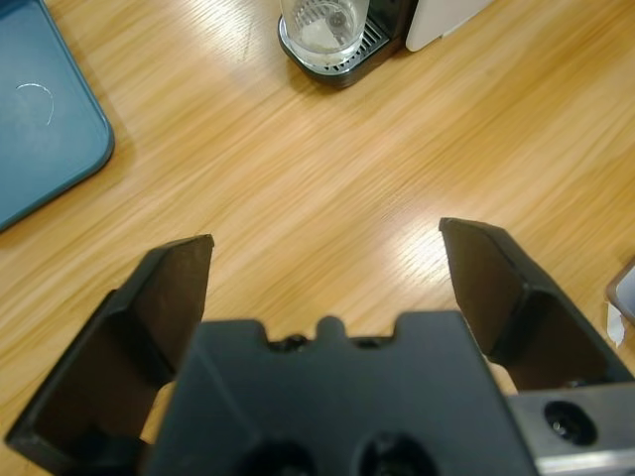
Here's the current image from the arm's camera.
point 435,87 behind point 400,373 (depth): 228 mm.
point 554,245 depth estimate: 256 mm.
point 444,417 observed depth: 43 mm.
